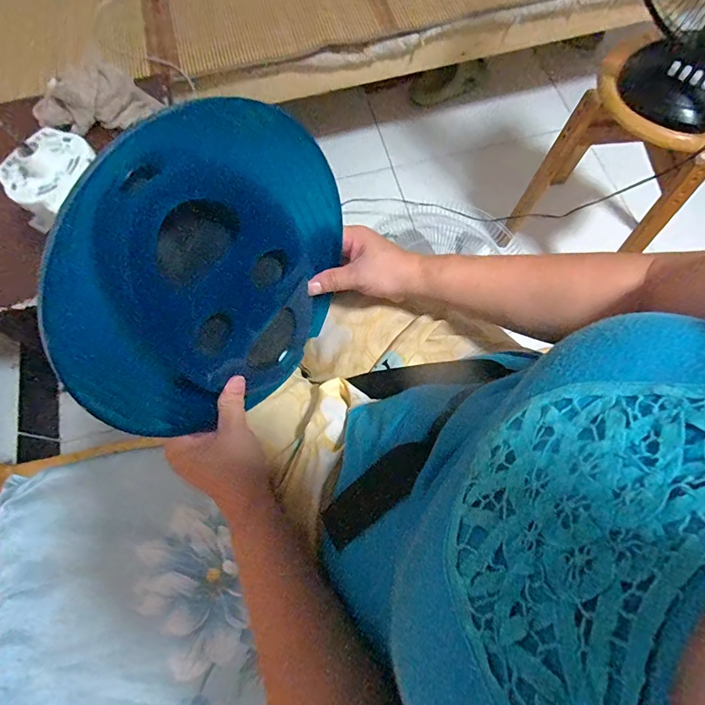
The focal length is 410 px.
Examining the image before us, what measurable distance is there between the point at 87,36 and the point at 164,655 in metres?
1.168

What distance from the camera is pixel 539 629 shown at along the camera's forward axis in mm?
156

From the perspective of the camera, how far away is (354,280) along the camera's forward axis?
38.0 centimetres

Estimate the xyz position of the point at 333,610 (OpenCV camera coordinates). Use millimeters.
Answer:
(-14, 183, 288)

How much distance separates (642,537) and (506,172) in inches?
49.19

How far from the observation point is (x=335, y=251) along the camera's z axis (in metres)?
0.391

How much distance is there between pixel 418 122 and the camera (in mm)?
1205

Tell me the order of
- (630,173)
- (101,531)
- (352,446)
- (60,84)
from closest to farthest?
(352,446)
(101,531)
(60,84)
(630,173)

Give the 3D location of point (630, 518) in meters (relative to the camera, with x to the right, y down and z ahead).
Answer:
(0.113, 0.068, 0.166)

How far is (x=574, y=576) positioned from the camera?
0.531ft

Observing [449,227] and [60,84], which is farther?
[449,227]

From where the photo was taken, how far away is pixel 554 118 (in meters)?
1.189

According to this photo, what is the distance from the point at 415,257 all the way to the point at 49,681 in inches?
25.66

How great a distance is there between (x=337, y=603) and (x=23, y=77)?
3.762 ft

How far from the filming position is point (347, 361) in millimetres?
448

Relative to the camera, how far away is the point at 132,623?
0.503 meters

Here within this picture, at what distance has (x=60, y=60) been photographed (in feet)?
2.858

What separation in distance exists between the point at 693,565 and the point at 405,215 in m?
1.065

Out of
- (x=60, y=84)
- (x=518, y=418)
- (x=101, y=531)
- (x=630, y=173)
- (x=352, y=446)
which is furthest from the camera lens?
(x=630, y=173)

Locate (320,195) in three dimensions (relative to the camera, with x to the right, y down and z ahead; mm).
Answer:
(-28, -134, 347)

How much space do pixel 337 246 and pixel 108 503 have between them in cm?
45.6

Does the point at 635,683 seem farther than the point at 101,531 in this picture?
No

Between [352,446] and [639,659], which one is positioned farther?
[352,446]
